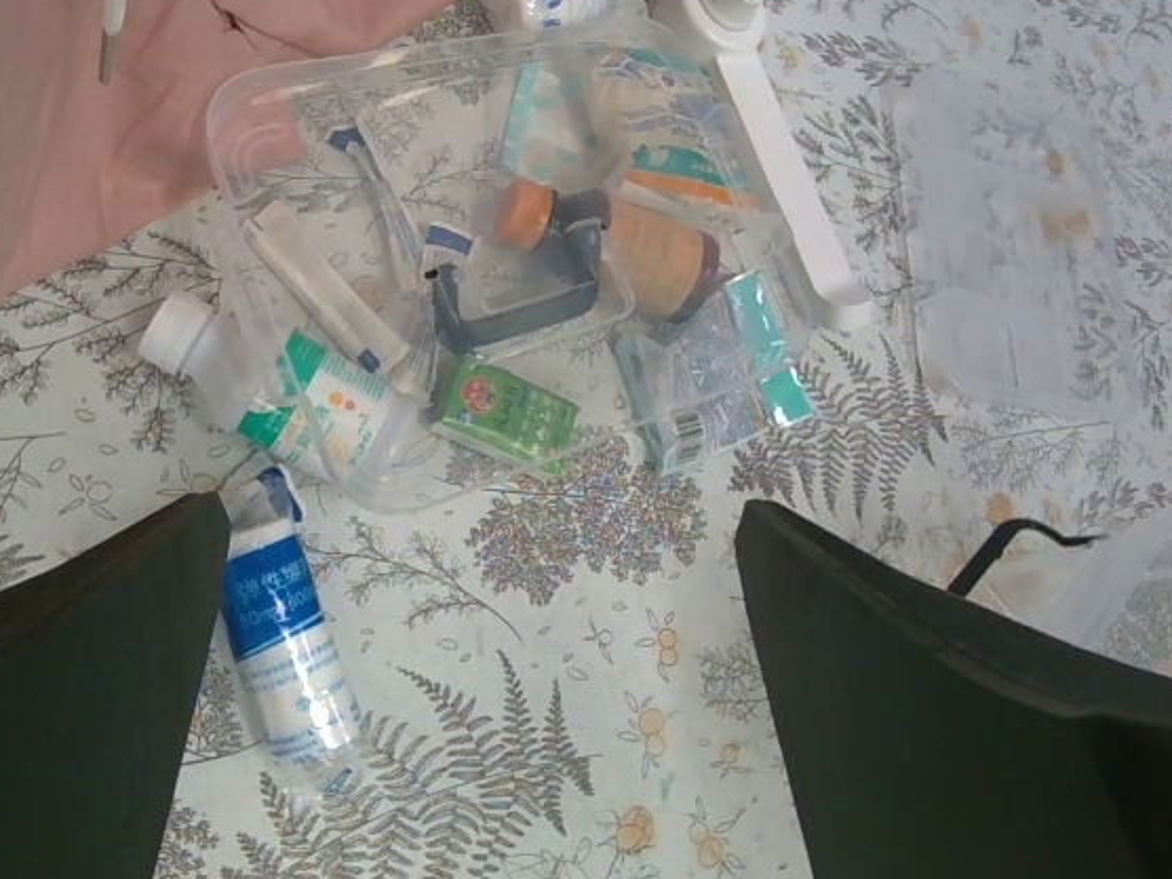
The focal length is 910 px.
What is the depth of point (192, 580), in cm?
13.2
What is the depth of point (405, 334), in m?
0.390
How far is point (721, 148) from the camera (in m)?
0.437
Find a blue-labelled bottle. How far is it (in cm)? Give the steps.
Position in the image: (283, 633)
Endpoints: (231, 644), (324, 616)
Size in the image = √((324 − 231)² + (644 − 616)²) = 97 px
Real size ≈ 3.2 cm
Distance from the camera = focal length × real size ÷ size in the image = 910 × 3.2 ÷ 97 = 30.0 cm
